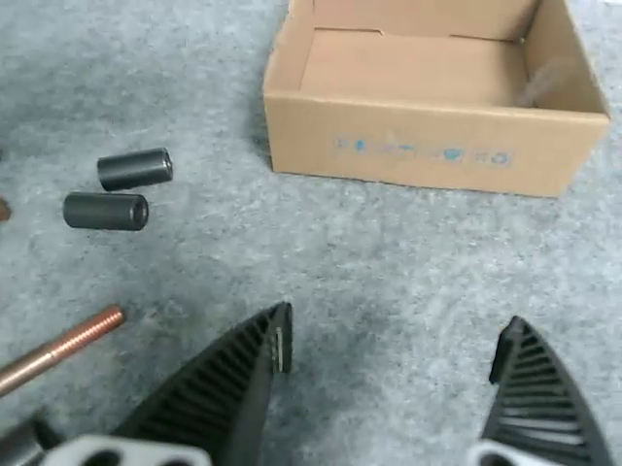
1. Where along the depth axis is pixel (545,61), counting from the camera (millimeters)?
Depth: 266 millimeters.
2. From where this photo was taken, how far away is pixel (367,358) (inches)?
About 7.0 inches from the camera.
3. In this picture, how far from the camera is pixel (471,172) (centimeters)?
Pixel (471,172) sits about 21.9 centimeters away.
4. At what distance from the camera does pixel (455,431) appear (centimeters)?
The camera is 16.5 centimeters from pixel (455,431).
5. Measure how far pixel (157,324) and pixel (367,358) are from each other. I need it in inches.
Straight line: 3.5 inches.
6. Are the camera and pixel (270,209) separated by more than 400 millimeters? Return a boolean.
False
